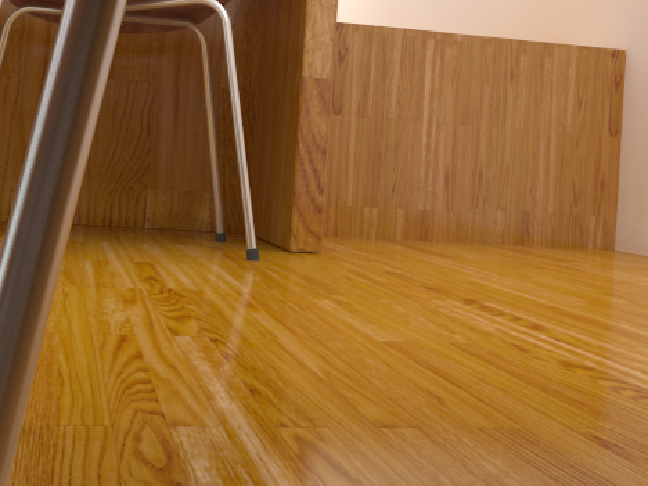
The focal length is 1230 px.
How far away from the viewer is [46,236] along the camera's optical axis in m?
0.25

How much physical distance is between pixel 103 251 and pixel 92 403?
1046 mm

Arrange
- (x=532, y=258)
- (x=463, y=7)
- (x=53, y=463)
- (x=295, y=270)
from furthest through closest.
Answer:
(x=463, y=7)
(x=532, y=258)
(x=295, y=270)
(x=53, y=463)

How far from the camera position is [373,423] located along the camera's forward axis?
2.14 feet

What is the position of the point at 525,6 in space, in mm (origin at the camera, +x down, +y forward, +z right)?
(-604, 3077, 514)

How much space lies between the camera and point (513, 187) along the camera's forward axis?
2.46 metres

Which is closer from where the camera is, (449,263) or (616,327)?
(616,327)

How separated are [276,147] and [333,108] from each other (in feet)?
1.14

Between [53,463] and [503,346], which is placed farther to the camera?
[503,346]

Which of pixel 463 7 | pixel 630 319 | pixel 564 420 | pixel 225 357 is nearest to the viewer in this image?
pixel 564 420

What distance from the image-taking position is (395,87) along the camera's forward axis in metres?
2.39

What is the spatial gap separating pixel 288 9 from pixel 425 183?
0.55 metres

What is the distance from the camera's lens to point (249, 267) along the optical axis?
5.13 feet

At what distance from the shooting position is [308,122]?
6.12 feet

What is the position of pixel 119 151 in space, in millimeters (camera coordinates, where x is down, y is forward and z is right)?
(-167, 2259, -369)

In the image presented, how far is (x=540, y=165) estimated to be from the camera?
2464mm

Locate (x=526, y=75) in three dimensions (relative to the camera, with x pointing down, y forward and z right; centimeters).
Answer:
(-34, 244, 41)

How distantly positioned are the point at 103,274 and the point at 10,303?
1.14 meters

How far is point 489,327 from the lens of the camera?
42.9 inches

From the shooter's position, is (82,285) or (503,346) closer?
(503,346)

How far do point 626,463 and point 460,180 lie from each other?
6.11 feet

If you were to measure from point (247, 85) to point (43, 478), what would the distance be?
5.98 ft

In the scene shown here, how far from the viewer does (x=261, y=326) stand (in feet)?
3.33
